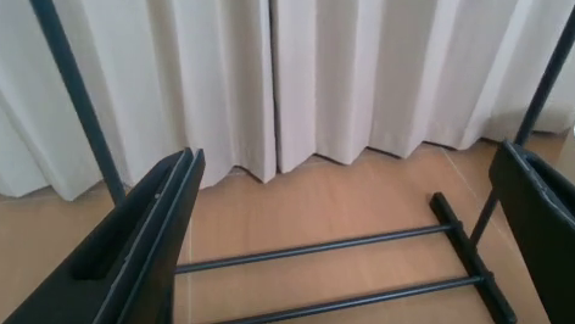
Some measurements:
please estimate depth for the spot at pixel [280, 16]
0.873 m
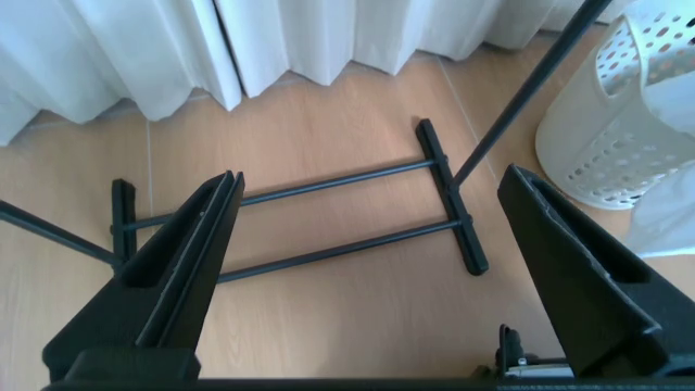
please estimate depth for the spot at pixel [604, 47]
0.652 m
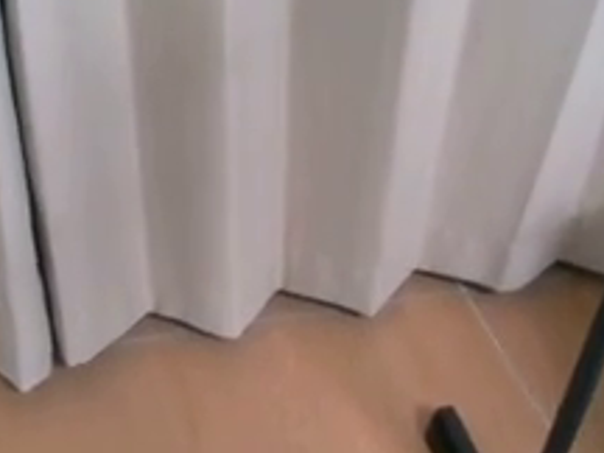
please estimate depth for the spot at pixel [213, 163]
0.986 m
